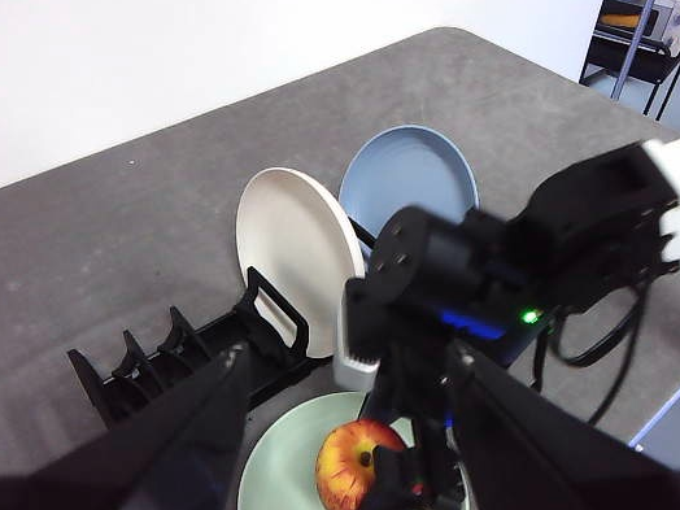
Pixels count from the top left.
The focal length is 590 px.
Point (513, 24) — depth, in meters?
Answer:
I'd estimate 1.359 meters.
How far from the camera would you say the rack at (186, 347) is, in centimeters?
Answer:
That's 62.3 centimeters.
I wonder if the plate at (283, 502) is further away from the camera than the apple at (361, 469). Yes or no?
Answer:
Yes.
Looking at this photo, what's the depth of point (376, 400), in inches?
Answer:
Roughly 15.8 inches from the viewpoint.
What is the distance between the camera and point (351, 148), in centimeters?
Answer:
Estimated at 91.5 centimeters.
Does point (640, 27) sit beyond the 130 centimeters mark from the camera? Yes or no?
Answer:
Yes.
